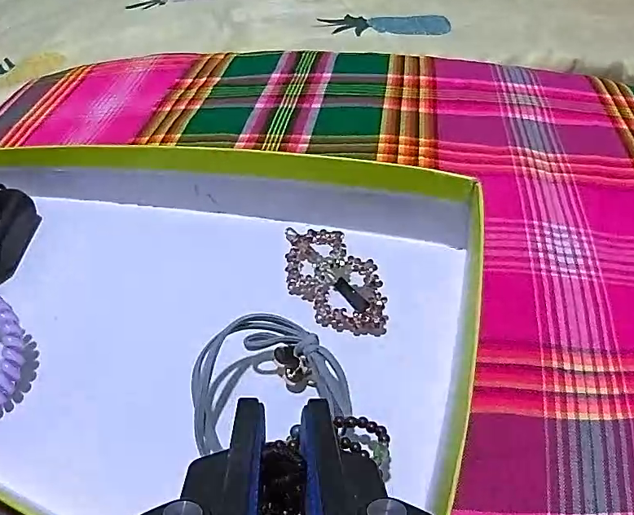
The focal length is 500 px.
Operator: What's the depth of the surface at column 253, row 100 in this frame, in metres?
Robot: 0.300 metres.
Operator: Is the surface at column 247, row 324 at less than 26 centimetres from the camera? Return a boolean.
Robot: True
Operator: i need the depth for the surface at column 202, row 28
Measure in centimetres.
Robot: 62.6 centimetres.
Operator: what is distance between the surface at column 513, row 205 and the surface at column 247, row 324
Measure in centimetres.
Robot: 13.1 centimetres.
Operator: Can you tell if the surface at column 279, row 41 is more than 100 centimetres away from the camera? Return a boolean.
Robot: False
